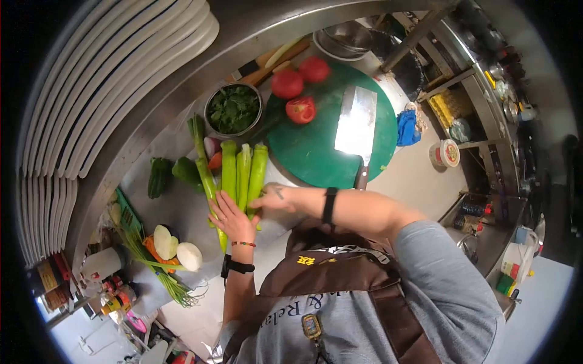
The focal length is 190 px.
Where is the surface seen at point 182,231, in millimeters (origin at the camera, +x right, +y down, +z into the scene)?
(-420, 150, 569)

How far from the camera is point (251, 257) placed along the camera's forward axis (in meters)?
0.45

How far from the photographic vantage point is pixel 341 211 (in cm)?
32.4

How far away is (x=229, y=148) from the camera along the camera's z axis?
1.491 feet

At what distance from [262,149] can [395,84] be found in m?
0.56

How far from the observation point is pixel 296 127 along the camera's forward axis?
515 mm

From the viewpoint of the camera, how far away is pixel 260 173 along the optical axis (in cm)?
50.2

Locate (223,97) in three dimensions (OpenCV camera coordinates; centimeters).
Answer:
(-22.4, -27.3, 47.7)

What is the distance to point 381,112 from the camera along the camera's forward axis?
51.3 cm

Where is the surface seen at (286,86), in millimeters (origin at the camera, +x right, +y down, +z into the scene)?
(-33, -289, 468)

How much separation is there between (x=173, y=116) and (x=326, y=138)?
520 millimetres

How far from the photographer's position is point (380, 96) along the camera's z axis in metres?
0.51

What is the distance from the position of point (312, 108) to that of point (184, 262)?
63.7 cm

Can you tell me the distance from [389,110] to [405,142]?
0.13 metres

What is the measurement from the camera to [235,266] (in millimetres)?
419

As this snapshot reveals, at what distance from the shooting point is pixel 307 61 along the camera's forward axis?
1.548ft
